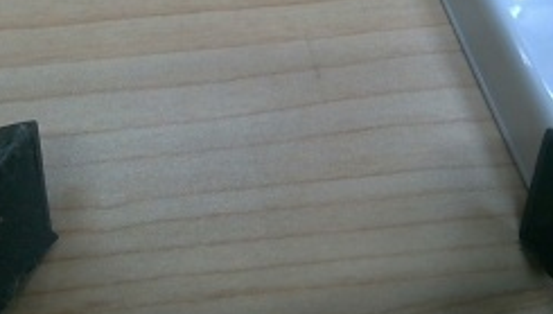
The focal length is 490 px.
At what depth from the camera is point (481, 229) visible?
0.104 metres

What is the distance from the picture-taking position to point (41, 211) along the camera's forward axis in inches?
3.13

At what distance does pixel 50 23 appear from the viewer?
0.114 meters

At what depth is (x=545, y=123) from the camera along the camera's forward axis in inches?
4.26

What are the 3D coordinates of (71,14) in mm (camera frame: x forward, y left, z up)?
(116, 51, 35)

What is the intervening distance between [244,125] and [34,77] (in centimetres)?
5.0

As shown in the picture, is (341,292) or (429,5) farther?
(429,5)

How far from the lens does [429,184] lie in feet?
0.351

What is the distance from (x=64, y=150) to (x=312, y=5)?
0.225 ft

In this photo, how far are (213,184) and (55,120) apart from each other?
3.8cm

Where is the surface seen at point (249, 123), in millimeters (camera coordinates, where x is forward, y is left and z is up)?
(109, 6, 8)

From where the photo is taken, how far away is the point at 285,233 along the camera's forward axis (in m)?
0.101

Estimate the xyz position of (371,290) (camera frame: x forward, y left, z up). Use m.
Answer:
(0.098, -0.018, -0.026)

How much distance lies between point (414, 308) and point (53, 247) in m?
0.072

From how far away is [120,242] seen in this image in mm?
97

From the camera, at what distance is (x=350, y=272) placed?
0.325 ft

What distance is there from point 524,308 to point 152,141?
82 mm

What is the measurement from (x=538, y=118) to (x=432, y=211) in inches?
1.23

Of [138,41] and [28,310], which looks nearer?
[28,310]

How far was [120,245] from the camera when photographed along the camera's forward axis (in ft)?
0.319
